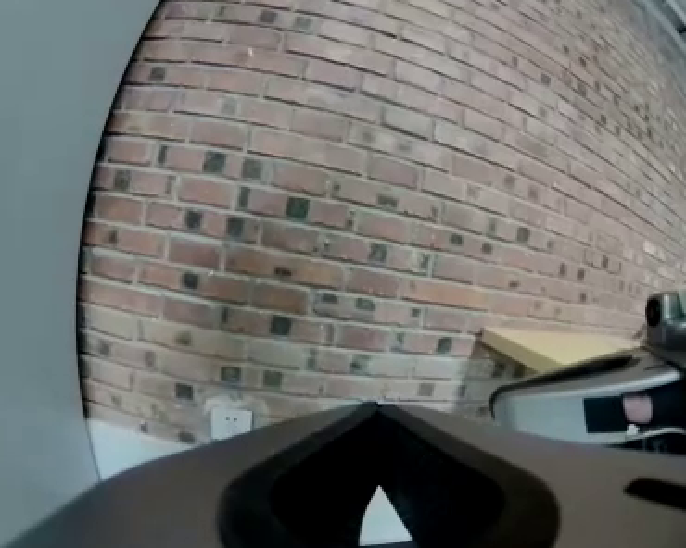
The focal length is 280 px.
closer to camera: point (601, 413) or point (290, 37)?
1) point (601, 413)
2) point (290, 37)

1) point (601, 413)

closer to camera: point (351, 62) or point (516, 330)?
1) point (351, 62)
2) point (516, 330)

1) point (351, 62)

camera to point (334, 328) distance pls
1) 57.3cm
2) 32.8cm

1) 57.3cm

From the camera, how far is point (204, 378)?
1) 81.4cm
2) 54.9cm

2) 54.9cm

